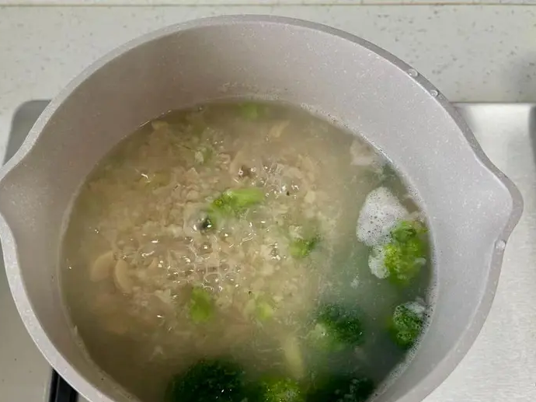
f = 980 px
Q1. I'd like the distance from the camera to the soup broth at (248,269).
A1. 42.6 centimetres

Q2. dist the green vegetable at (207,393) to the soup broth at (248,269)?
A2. 6.1 centimetres

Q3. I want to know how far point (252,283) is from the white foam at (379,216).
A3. 6.5 centimetres

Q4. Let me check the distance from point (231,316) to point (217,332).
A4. 0.9 centimetres

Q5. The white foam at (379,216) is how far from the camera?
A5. 43.5 centimetres

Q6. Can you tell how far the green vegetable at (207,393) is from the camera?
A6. 39.5 centimetres

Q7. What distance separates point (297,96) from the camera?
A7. 44.8 centimetres

